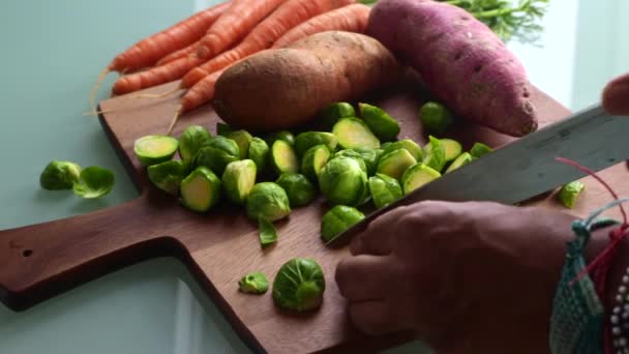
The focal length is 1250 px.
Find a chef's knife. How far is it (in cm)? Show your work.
Pixel: (528, 165)
Endpoints: (337, 237), (627, 129)
Apparent size = √((627 - 337)² + (237 - 129)²) = 309 px
Actual size ≈ 18.6 cm
Distance = focal length × actual size / apparent size = 1250 × 18.6 / 309 = 75.2 cm
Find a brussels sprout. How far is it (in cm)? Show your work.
Pixel: (299, 285)
Endpoints: (283, 307), (316, 262)
Apparent size = √((316 - 283)² + (307 - 262)²) = 56 px
Actual size ≈ 3.3 cm
Distance = focal length × actual size / apparent size = 1250 × 3.3 / 56 = 73.7 cm
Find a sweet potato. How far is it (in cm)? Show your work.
Pixel: (301, 81)
Endpoints: (214, 106), (390, 54)
Apparent size = √((390 - 214)² + (106 - 54)²) = 184 px
Actual size ≈ 12.9 cm
Distance = focal length × actual size / apparent size = 1250 × 12.9 / 184 = 87.6 cm
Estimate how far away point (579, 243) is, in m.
0.618
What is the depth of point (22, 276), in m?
0.766
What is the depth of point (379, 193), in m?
0.805
